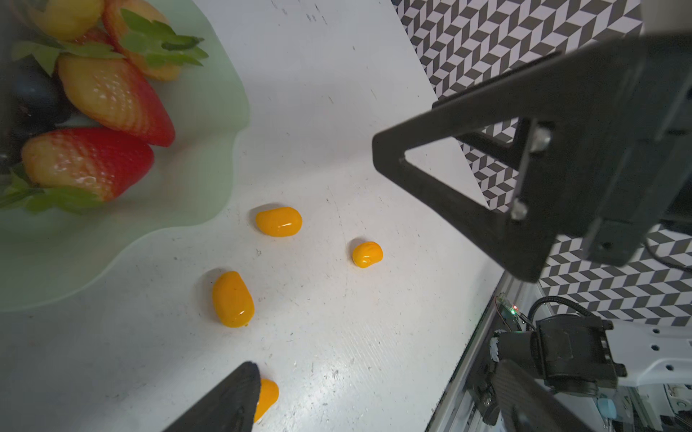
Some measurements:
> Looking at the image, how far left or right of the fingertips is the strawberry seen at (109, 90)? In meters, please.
left: 0.139
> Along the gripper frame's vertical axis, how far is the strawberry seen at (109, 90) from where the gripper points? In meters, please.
up: 0.091
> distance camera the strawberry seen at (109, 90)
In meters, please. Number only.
0.132
